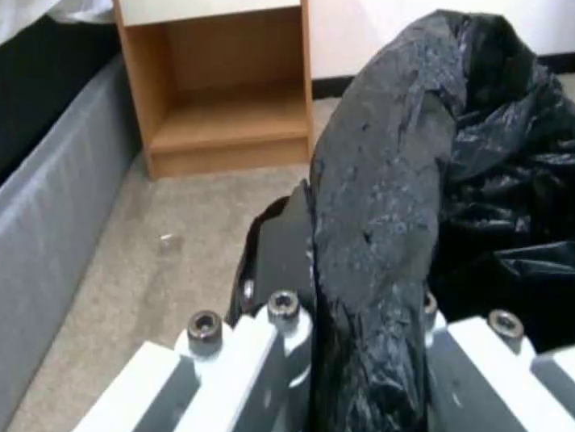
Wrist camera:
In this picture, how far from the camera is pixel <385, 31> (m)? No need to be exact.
Close to 1.13 m.
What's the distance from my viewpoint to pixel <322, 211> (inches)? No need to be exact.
4 in, roughly.
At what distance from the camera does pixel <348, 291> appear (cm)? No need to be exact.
I'd say 10 cm.
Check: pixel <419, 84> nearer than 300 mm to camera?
Yes
